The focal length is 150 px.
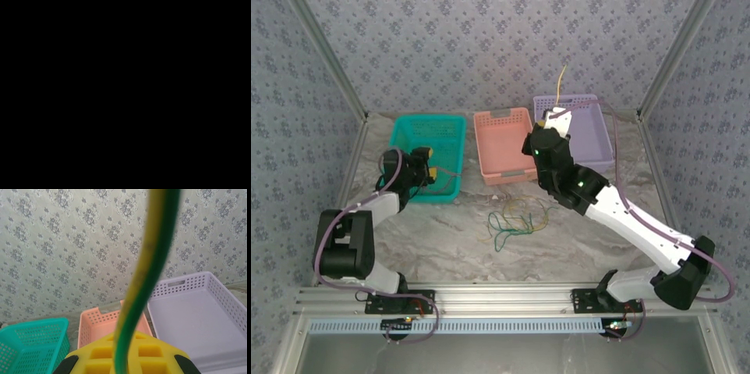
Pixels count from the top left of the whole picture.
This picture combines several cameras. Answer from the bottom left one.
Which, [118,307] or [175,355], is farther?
[118,307]

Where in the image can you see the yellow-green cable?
[146, 277]

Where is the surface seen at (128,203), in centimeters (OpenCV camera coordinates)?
(1.4, -22.7, 43.4)

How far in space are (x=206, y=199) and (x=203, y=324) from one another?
0.38m

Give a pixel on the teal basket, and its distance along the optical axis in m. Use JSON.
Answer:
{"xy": [31, 343], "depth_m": 0.549}

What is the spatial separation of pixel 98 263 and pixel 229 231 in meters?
0.46

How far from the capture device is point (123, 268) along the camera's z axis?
0.56 metres

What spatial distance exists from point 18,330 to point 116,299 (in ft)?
1.25

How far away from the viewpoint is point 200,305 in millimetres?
542

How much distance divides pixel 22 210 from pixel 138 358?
0.54m

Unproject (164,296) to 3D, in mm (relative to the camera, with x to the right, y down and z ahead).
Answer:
(162, 62, 603)

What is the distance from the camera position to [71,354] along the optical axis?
65mm

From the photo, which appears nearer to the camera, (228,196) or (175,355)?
(175,355)

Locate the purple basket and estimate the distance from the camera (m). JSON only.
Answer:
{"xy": [193, 312], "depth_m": 0.525}

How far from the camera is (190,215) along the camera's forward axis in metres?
0.46

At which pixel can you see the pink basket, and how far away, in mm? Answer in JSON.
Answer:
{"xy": [94, 324], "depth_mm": 559}

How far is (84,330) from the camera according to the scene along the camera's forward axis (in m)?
0.50

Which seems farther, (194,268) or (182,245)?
(194,268)

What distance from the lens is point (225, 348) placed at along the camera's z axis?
1.357 ft

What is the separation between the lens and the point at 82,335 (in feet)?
1.56

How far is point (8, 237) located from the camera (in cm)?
48.2
